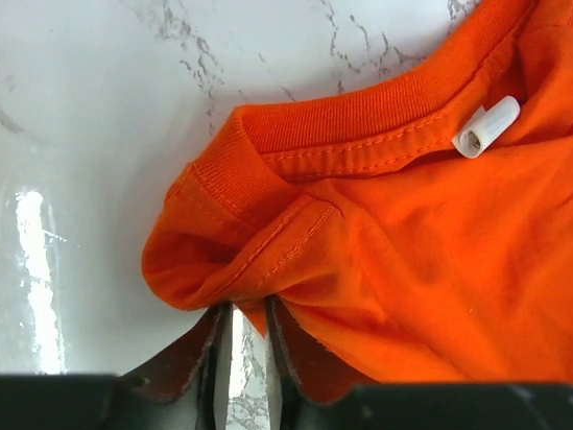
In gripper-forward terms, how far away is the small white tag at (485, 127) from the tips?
0.039 metres
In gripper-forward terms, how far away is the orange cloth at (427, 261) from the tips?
0.016 metres
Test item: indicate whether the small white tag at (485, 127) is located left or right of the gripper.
right
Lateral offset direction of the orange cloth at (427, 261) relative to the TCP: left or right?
right
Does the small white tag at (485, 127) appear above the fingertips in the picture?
yes
